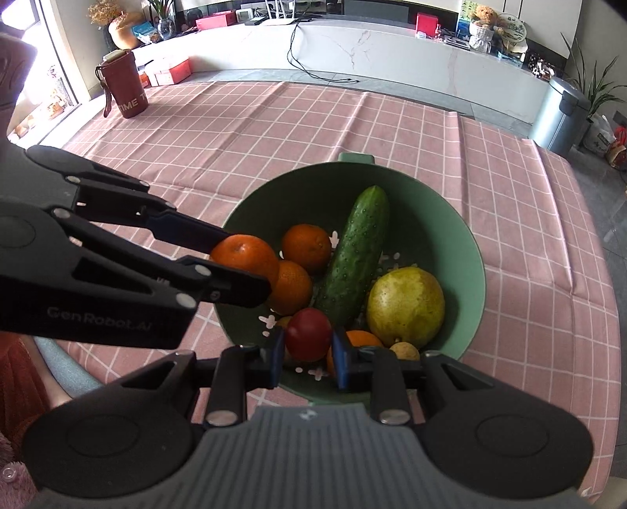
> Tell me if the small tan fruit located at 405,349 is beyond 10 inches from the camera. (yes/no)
no
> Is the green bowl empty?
No, it holds produce.
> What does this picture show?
Two black robotic grippers are handling fruit over a green bowl of produce on a table covered with a pink checked cloth.
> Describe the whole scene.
A green bowl holding a cucumber, several orange fruits, a yellow-green fruit and a small red fruit sits on a table with a pink checked cloth. Black robotic grippers reach in from the left and the bottom, with an orange fruit at the left one and the red fruit between the jaws of the lower one. Behind the table are a reddish-brown cup, a long white marble-patterned cabinet with assorted items on top, and a grey bin near a plant.
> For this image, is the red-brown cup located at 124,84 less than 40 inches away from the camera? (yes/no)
yes
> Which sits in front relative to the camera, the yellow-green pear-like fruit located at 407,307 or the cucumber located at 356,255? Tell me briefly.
The yellow-green pear-like fruit, it seems.
